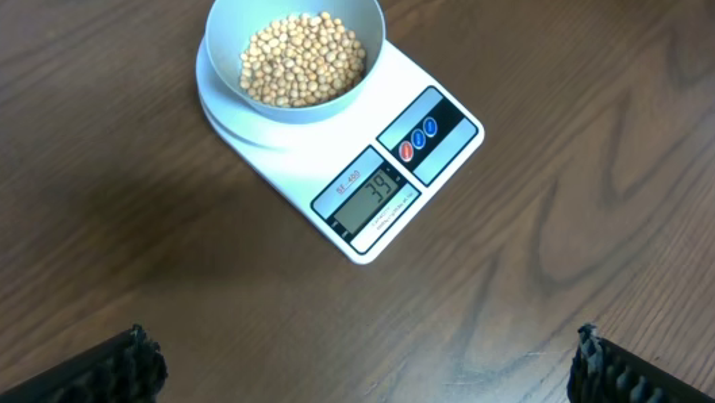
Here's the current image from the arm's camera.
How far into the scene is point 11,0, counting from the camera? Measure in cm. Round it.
40

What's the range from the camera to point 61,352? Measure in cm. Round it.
31

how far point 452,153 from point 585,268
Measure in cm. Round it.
14

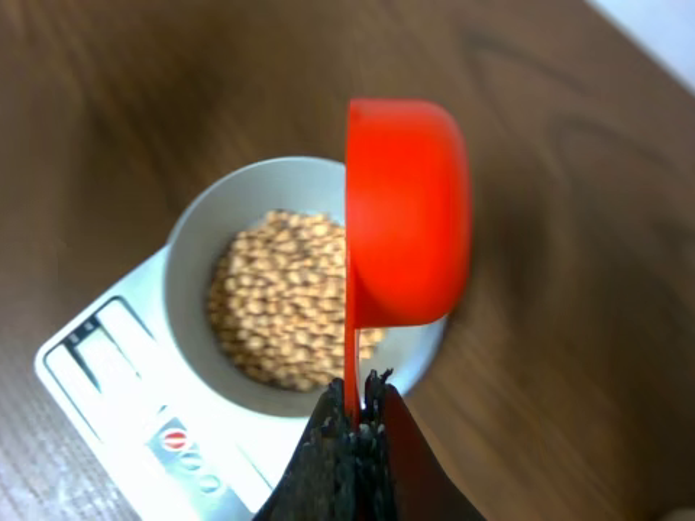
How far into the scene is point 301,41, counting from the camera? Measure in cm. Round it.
34

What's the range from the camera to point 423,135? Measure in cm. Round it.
10

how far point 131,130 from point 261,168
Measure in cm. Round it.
15

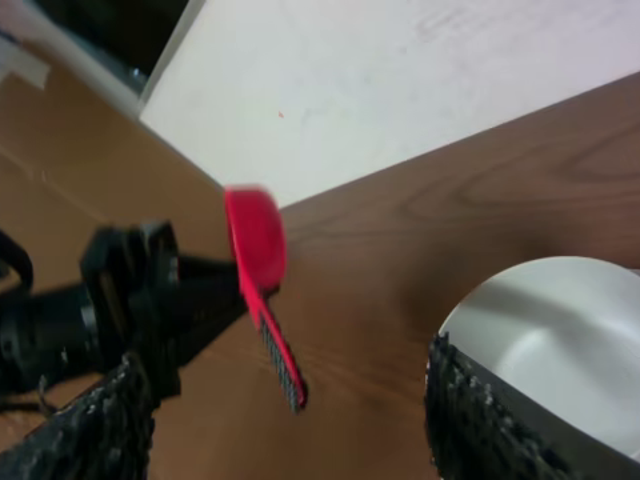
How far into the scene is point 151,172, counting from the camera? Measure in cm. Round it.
90

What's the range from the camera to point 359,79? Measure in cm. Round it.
57

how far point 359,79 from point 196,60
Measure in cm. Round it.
28

